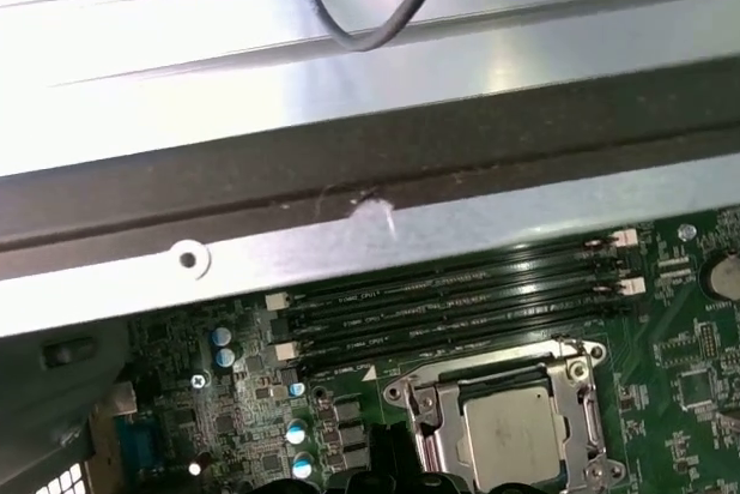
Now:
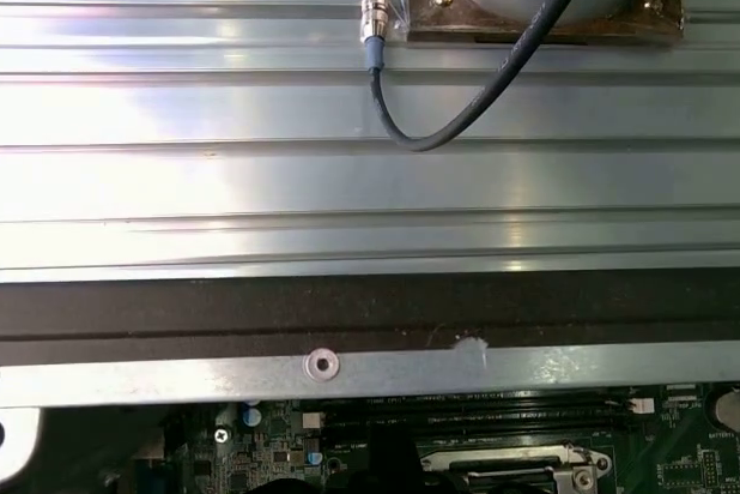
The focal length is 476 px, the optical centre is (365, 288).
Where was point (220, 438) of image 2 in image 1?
[198, 383]
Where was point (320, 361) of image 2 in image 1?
[184, 257]
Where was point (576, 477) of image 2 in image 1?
[571, 369]
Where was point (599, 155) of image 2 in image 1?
[566, 21]
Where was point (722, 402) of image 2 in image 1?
[717, 271]
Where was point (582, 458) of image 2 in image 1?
[575, 350]
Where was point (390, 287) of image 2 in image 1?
[255, 148]
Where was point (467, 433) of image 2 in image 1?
[453, 341]
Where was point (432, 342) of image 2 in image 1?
[322, 212]
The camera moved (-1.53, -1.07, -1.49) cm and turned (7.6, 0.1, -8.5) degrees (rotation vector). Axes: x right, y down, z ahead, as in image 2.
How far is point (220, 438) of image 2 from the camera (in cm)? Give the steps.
In image 1: (198, 383)
Lens distortion: small
Corrected for the turn = (198, 383) rotated by (-7.6, -0.1, 8.5) degrees = (174, 424)
Parallax in x = 174 − 220 = -46 px
Pixels from centre = 174 − 365 = -191 px
Depth = (focal length × move right − pixels from centre × move ahead) / parallax = (476 × (-1.53) − (-191) × (-1.49)) / (-46) = (-728.28 − 284.59) / (-46) = -1012.87 / (-46) = 22.0 cm
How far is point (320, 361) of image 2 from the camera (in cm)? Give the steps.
In image 1: (184, 257)
Lens distortion: small
Corrected for the turn = (184, 257) rotated by (-7.6, -0.1, 8.5) degrees = (186, 294)
Parallax in x = 186 − 320 = -134 px
Pixels from centre = 186 − 365 = -179 px
Depth = (focal length × move right − pixels from centre × move ahead) / parallax = (476 × (-1.53) − (-179) × (-1.49)) / (-134) = (-728.28 − 266.71) / (-134) = -994.99 / (-134) = 7.4 cm
